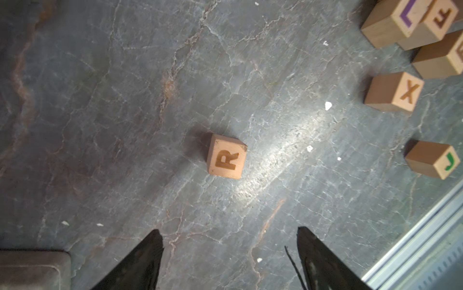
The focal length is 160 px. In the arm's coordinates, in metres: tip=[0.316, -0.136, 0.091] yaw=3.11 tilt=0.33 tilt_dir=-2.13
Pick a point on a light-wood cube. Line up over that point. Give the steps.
Light-wood cube: at (227, 149)
Where the gripper would land: (216, 178)
Error right in the picture ≈ 0.007 m
Error up in the picture ≈ 0.036 m
Picture right, in the arm's axes = (cos(yaw), sin(yaw)) = (cos(3.11), sin(3.11)) = (-1.000, 0.032)
Picture up, in the arm's axes = (-sin(yaw), cos(yaw)) = (-0.032, -1.000)
Move = error right × picture right + error up × picture up = 0.007 × (-1.000, 0.032) + 0.036 × (-0.032, -1.000) = (-0.008, -0.036) m
New position = tip + move = (0.316, -0.136) + (-0.008, -0.036) = (0.308, -0.172) m
Length of the move = √((-0.008)² + (-0.036)²) = 0.037 m
Lined up before the move (within 0.02 m)? 0.037 ≥ 0.02, so no
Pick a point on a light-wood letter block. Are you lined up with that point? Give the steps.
Light-wood letter block: at (394, 91)
Where the gripper would land: (216, 178)
Error right in the picture ≈ 0.178 m
Error up in the picture ≈ 0.084 m
Picture right, in the arm's axes = (cos(yaw), sin(yaw)) = (cos(3.11), sin(3.11)) = (-1.000, 0.032)
Picture up, in the arm's axes = (-sin(yaw), cos(yaw)) = (-0.032, -1.000)
Move = error right × picture right + error up × picture up = 0.178 × (-1.000, 0.032) + 0.084 × (-0.032, -1.000) = (-0.181, -0.078) m
New position = tip + move = (0.316, -0.136) + (-0.181, -0.078) = (0.135, -0.214) m
Length of the move = √((-0.181)² + (-0.078)²) = 0.197 m
Lined up (within 0.02 m)? 0.197 ≥ 0.02, so no
